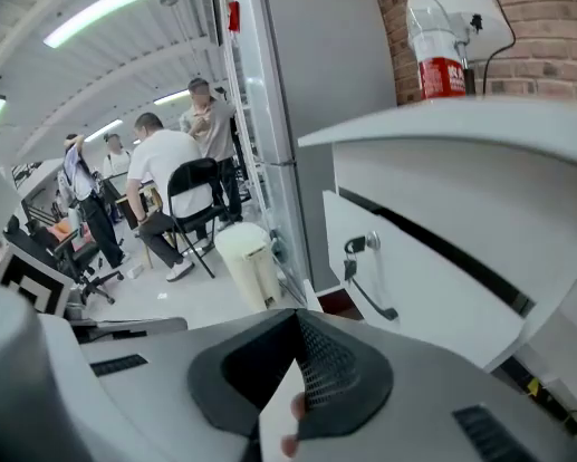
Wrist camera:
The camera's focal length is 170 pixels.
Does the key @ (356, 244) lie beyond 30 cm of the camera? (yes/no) no
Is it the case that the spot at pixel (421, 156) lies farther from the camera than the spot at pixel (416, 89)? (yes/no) no
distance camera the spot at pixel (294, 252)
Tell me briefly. I'd estimate 69.0 cm.
